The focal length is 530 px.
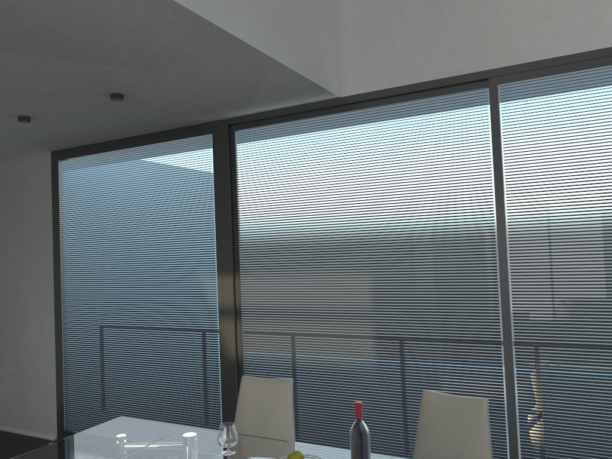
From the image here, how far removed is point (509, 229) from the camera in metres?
3.13

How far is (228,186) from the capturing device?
13.3 ft

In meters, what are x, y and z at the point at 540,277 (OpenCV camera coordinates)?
(1.35, 0.27, 3.04)

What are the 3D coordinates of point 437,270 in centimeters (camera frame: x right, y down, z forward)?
(82, 26, 332)

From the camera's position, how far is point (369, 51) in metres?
3.55

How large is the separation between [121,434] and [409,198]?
2.17 metres

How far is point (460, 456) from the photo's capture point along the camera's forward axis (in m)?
2.36

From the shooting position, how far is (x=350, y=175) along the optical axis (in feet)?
11.9

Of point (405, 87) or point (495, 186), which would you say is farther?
point (405, 87)

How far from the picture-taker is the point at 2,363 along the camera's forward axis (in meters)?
5.32

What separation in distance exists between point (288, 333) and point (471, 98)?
2.02m

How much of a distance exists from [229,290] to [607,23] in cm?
297

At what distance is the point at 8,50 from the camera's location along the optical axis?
2.60 metres

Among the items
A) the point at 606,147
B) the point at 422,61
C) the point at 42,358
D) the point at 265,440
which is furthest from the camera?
the point at 42,358

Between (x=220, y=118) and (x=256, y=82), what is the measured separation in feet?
2.89

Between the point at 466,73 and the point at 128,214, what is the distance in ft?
9.65

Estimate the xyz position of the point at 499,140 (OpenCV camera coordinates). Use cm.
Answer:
(115, -53, 315)

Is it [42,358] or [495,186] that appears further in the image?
[42,358]

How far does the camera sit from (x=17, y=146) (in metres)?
4.75

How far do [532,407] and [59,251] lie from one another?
4.16m

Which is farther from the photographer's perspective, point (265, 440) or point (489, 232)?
point (489, 232)

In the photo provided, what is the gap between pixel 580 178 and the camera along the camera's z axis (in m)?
2.95

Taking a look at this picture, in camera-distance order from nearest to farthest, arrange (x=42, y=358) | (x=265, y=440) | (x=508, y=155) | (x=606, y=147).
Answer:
(x=265, y=440) → (x=606, y=147) → (x=508, y=155) → (x=42, y=358)
